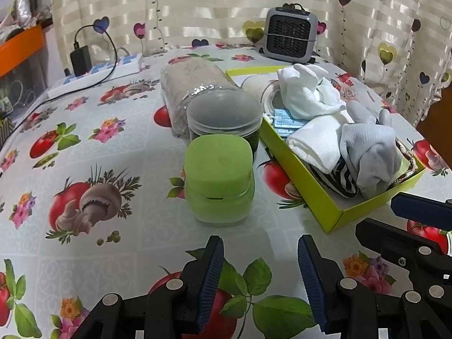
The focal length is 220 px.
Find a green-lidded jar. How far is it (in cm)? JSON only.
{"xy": [220, 184], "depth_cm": 13.9}
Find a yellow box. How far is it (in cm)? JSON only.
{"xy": [328, 215], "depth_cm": 17.5}
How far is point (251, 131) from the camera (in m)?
0.184
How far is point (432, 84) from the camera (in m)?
0.606
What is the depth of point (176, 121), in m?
0.221
